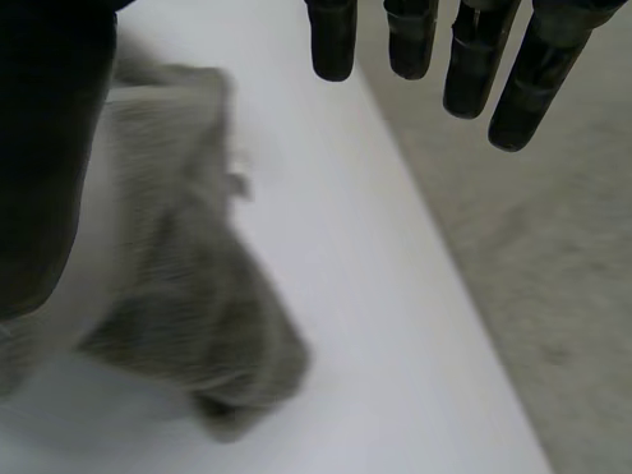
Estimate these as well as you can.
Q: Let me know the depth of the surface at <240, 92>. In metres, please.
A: That's 0.572 metres.
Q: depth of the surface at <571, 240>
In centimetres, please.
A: Depth: 64.9 centimetres.
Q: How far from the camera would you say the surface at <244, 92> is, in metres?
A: It's 0.576 metres away.
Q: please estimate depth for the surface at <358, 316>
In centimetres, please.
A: Maybe 50.6 centimetres.
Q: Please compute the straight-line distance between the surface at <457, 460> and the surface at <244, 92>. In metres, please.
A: 0.457 metres or so.
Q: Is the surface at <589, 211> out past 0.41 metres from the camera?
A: yep
